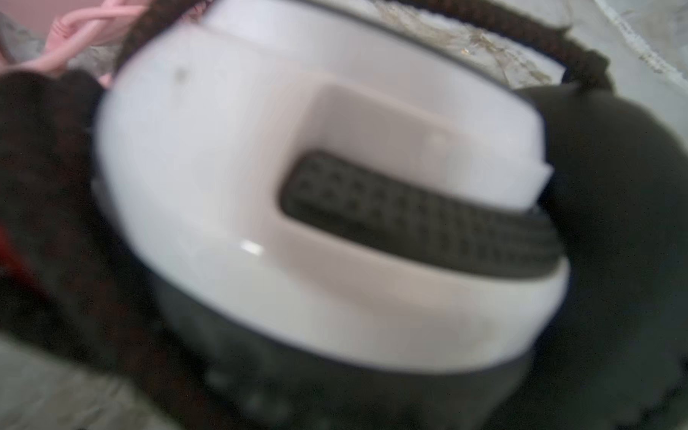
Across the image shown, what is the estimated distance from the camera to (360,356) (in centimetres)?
4.8

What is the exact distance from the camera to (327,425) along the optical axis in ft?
0.156

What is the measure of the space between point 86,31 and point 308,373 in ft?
0.595

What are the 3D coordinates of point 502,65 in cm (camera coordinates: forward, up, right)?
(16.6, 9.0, 10.2)

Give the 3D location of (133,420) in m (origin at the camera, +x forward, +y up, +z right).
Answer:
(0.121, -0.091, -0.099)

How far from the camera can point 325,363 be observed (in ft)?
0.160

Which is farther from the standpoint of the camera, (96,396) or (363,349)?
(96,396)

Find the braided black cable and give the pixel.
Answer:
(497, 15)

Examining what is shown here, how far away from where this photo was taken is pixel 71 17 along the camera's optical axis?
0.122m

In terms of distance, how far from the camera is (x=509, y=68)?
0.165 metres

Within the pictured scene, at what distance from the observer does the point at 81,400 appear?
123 mm

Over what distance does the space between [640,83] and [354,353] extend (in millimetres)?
240

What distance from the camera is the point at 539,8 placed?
0.177 m

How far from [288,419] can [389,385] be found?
0.021m

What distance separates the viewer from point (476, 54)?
168 mm
